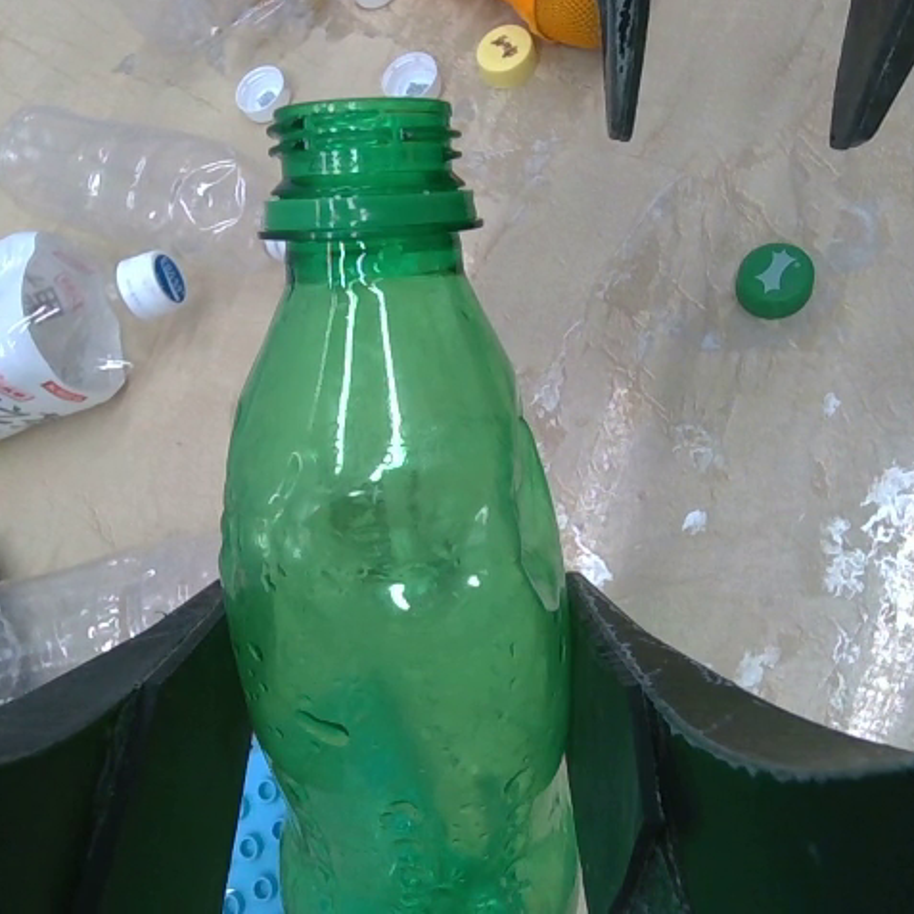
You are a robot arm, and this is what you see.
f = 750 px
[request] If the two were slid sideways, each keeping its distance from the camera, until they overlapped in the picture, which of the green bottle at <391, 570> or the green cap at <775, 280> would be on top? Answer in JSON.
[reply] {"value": "the green bottle"}
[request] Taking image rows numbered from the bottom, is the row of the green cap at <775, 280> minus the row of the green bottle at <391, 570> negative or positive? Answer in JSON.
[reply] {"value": "positive"}
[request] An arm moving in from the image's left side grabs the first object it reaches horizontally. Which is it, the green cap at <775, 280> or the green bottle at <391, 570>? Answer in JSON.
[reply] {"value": "the green bottle"}
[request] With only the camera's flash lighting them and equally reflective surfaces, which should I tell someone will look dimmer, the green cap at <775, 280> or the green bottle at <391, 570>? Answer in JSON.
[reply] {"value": "the green cap"}
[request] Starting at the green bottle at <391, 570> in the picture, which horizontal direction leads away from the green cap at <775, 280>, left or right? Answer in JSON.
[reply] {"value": "left"}
